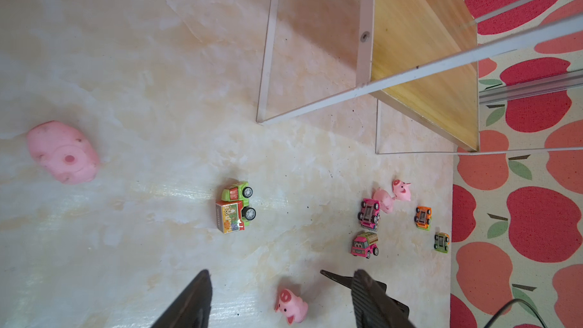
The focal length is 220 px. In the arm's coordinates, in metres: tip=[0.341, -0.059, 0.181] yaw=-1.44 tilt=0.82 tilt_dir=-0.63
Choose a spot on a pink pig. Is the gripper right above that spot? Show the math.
Pink pig: pixel (61, 150)
Where the gripper would land: (189, 219)
Error right in the image ~ -0.097 m
Error up in the image ~ 0.061 m
Image right, in the arm's axes = (cos(yaw), sin(yaw)) = (cos(-1.44), sin(-1.44)) = (0.130, -0.991)
Image up, in the arm's axes = (-sin(yaw), cos(yaw)) = (0.991, 0.130)
Move = error right * image right + error up * image up = -0.097 * (0.130, -0.991) + 0.061 * (0.991, 0.130) = (0.048, 0.104) m
Goal = tip + move = (0.341, -0.059) + (0.048, 0.104) = (0.389, 0.045) m
Distance to move = sqrt(0.048**2 + 0.104**2) = 0.115 m
Lined up (within 0.02 m)? 0.115 >= 0.02, so no
